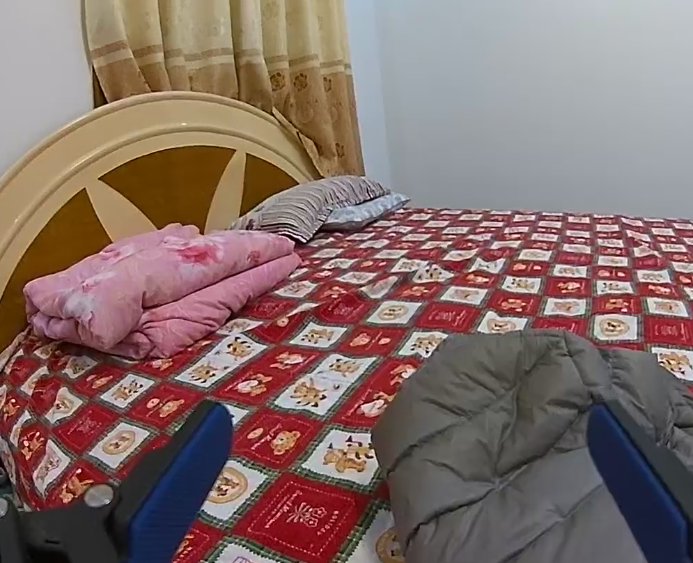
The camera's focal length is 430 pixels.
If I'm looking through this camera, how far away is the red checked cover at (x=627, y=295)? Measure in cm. It's 66.5 cm away.
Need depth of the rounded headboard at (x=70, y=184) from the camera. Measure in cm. Around 97.5 cm.
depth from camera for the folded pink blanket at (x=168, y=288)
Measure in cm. It's 72.2 cm away.
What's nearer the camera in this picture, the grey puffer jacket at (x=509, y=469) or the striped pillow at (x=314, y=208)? The grey puffer jacket is nearer the lens.
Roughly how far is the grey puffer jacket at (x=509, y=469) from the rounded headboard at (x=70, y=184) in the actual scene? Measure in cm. It's about 119.7 cm.
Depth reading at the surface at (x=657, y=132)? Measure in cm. I'd estimate 172.9 cm.
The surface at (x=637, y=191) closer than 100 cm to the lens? no
